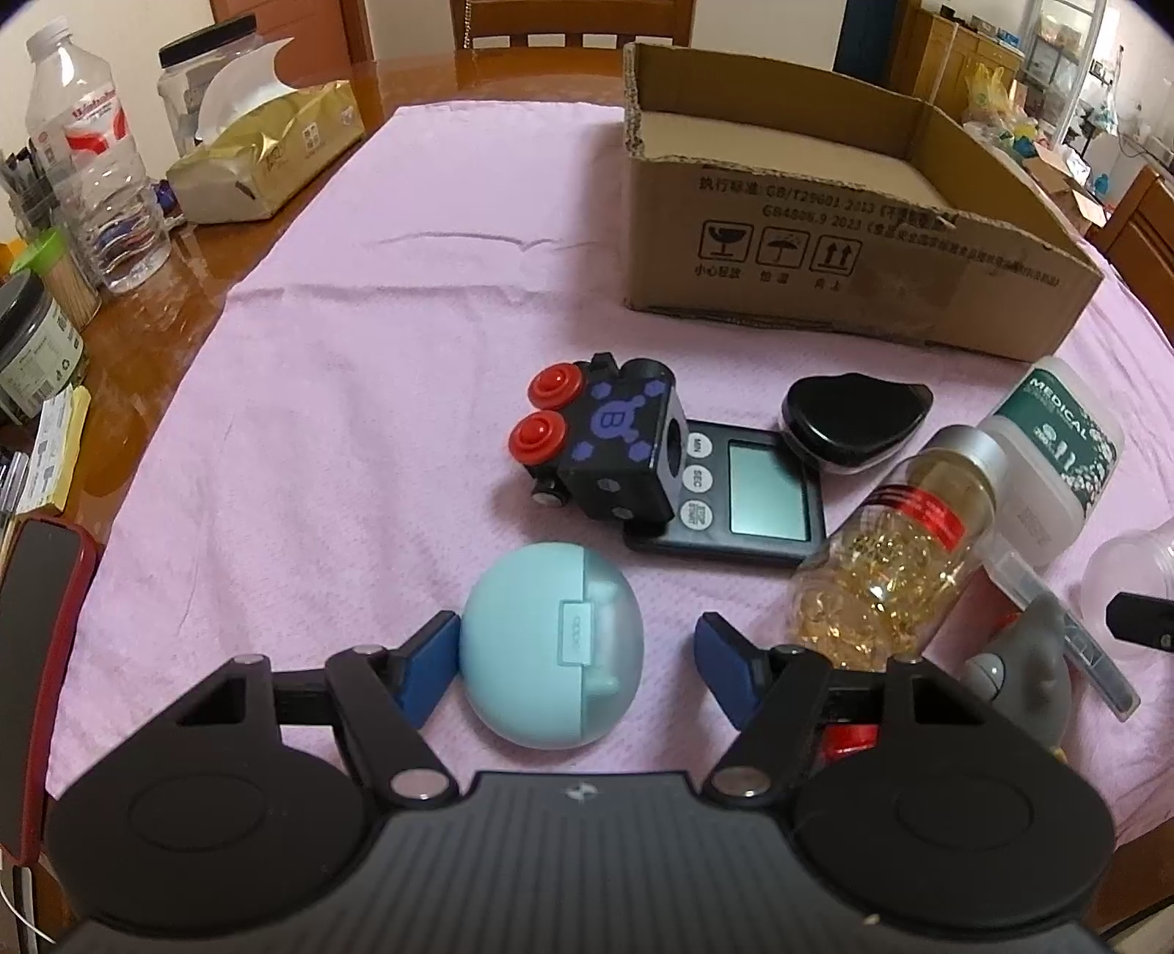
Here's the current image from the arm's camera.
Would a gripper entering from the right border of the photo reach the black case at <852, 419> sooner than one entering from the left border?
yes

Would tapping the black case at <852, 419> from the right move it closer to the middle of the image?
yes

Viewed in portrait after an anticlockwise quarter-turn, does the capsule bottle at <896, 544> lie toward the bottom or top?
top

In a horizontally mirrored copy of this shot, the black cube toy sits on which side of the capsule bottle at <896, 544>, left or right?
right

